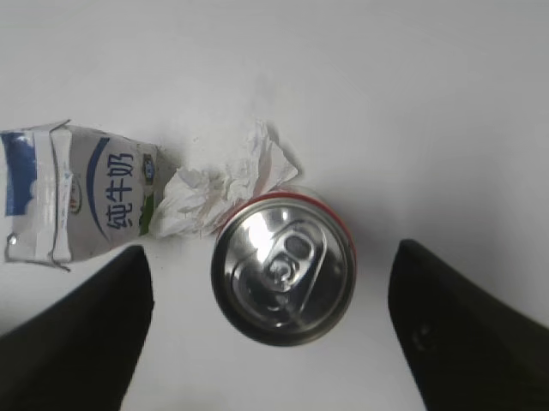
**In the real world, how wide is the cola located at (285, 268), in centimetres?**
Close to 5.4cm.

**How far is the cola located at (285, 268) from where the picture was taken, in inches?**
The cola located at (285, 268) sits about 6.1in away.

